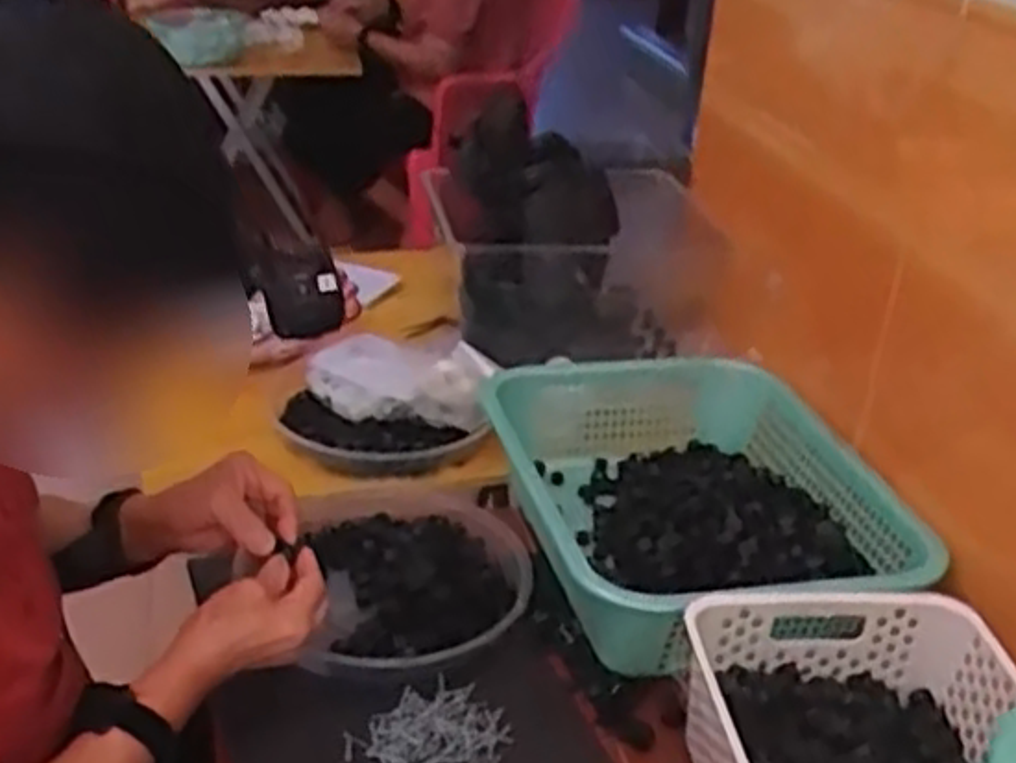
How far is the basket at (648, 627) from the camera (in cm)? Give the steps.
Edge pixels: (589, 644), (933, 530)
True size ~ 31.4 cm
Size in the image = sqrt((933 - 589)**2 + (644 - 530)**2) = 362 px
Focal length ~ 1190 px
Distance = focal length * true size / size in the image = 1190 * 31.4 / 362 = 103.2 cm
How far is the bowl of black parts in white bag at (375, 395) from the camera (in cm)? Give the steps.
Edge pixels: (277, 417), (490, 424)
True size ~ 21.0 cm
Size in the image = sqrt((490 - 277)**2 + (424 - 417)**2) = 213 px
Distance = focal length * true size / size in the image = 1190 * 21.0 / 213 = 117.3 cm
